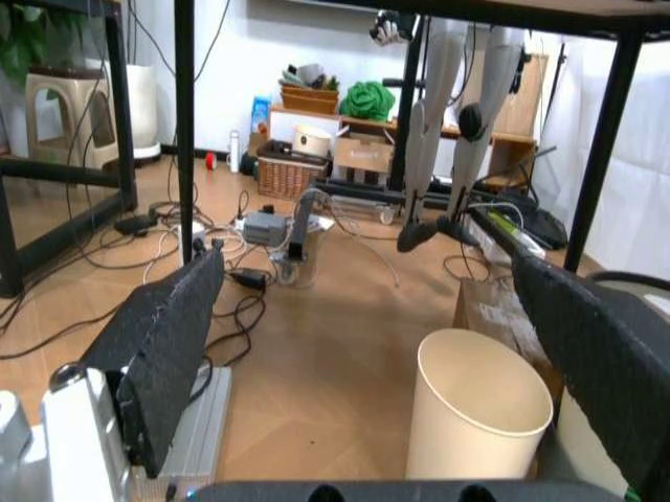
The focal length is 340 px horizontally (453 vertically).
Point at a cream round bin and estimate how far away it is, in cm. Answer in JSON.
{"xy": [473, 381], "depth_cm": 70.4}
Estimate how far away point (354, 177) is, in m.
2.10
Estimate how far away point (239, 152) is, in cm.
248.8
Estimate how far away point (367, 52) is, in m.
2.45
